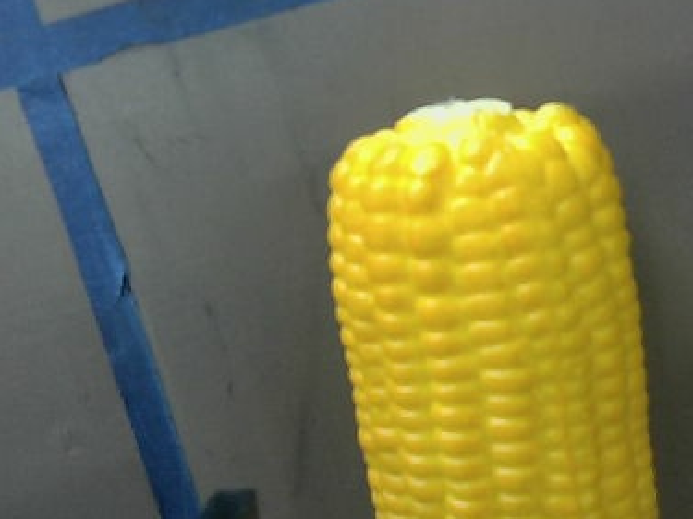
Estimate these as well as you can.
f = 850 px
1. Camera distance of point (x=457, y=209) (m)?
0.127m
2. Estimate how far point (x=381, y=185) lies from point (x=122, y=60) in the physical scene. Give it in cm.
7.4cm
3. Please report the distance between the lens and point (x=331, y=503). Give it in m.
0.193m
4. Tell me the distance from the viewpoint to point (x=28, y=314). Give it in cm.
19.6cm
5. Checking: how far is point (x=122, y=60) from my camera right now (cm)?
17.7cm
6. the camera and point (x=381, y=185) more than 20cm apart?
No
